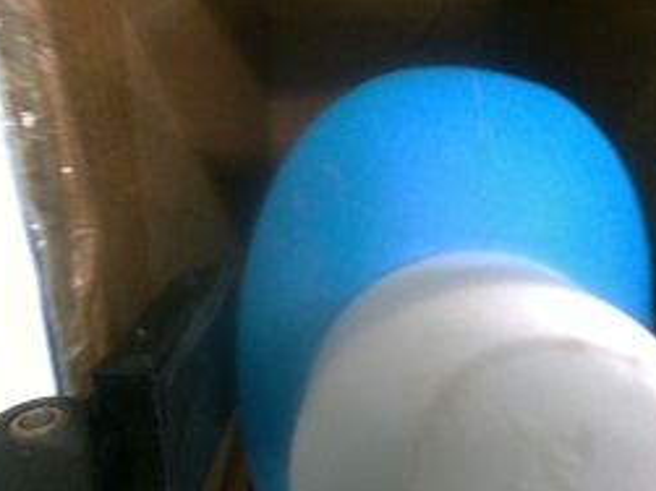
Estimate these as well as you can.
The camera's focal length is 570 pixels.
How far apart are the surface at <103, 19> and the surface at <16, 37> in real space, point to point?
=> 0.019 m
What's the camera depth reading for the box located at <121, 147>?
=> 0.086 m
From the box located at <121, 147>, how far is the surface at <377, 22>?
=> 0.155 m
Find the depth of the surface at <286, 90>.
=> 0.222 m
Tell me the distance from the camera to the surface at <58, 207>.
=> 0.071 m
please estimate depth for the surface at <48, 231>
=> 0.070 m
Compute the depth of the surface at <377, 22> in camera coordinates.
=> 0.216 m
Need depth of the surface at <16, 37> from the camera.
=> 0.065 m
